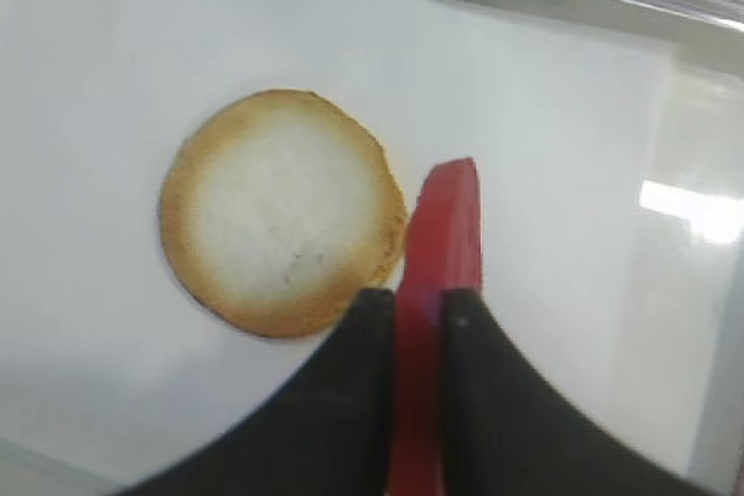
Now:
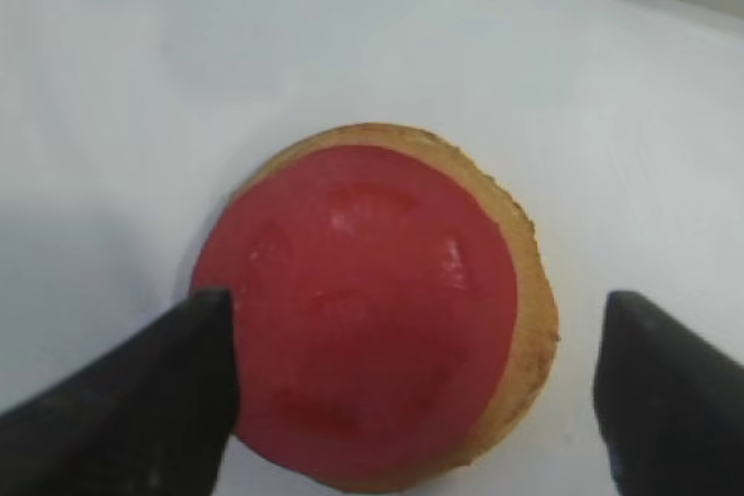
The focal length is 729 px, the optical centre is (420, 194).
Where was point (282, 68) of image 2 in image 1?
[216, 62]
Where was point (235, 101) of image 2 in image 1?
[184, 86]
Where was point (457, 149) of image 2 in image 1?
[329, 101]
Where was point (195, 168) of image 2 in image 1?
[157, 134]
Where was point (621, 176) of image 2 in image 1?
[450, 119]
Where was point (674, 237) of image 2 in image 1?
[488, 158]
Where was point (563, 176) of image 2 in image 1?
[411, 122]
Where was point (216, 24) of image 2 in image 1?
[170, 36]
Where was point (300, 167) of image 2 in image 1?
[224, 118]
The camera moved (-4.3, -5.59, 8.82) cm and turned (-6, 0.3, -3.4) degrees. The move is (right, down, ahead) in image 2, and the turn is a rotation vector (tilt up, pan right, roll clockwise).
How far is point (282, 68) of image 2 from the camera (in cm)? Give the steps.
Same point in image 1: (216, 62)
Lens distortion: small
Without the rotation = (216, 62) rotated by (6, -0.3, 3.4) degrees = (217, -31)
Shift in y = -31 − 68 = -99 px
Pixels from centre = -31 − 194 = -225 px
Depth = (focal length × move down − pixels from centre × move ahead) ÷ shift = (729 × (-5.59) − (-225) × 8.82) ÷ (-99) = (-4075.11 − (-1984.5)) ÷ (-99) = -2090.61 ÷ (-99) = 21.1 cm
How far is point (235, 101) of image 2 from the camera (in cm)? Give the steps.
Same point in image 1: (184, 86)
Lens distortion: small
Without the rotation = (184, 86) rotated by (6, -0.3, 3.4) degrees = (184, -8)
Shift in y = -8 − 101 = -109 px
Pixels from centre = -8 − 194 = -202 px
Depth = (focal length × move down − pixels from centre × move ahead) ÷ shift = (729 × (-5.59) − (-202) × 8.82) ÷ (-109) = (-4075.11 − (-1781.64)) ÷ (-109) = -2293.47 ÷ (-109) = 21.0 cm
